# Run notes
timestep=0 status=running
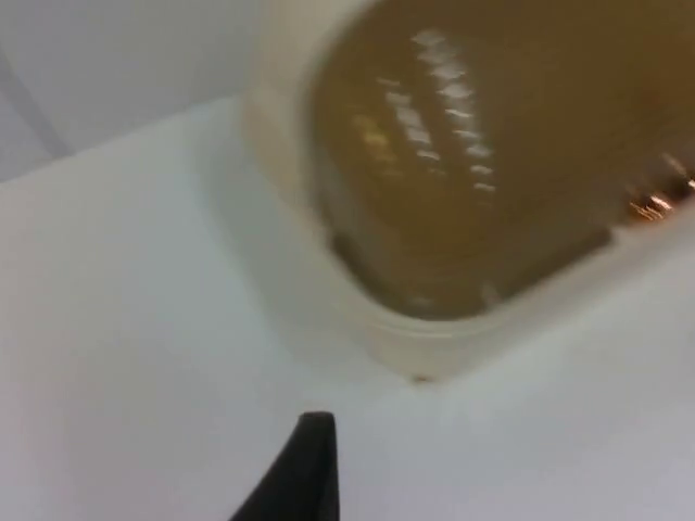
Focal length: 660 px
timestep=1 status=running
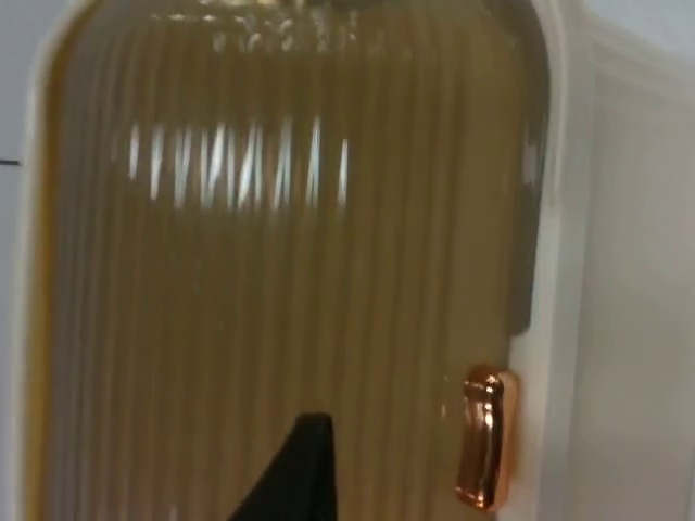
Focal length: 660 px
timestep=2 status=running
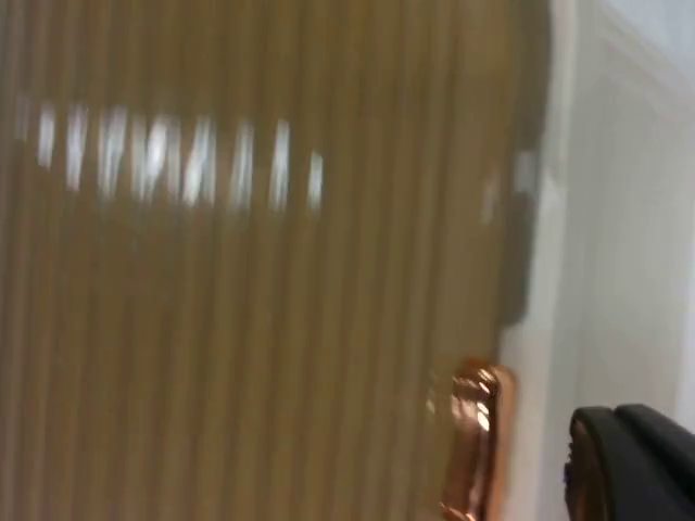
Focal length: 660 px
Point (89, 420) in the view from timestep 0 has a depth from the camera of 18.8 inches.
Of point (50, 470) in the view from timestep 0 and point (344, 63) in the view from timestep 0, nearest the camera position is point (344, 63) in the view from timestep 0.
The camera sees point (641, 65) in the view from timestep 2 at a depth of 11.1 inches.
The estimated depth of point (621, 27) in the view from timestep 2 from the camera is 11.4 inches.
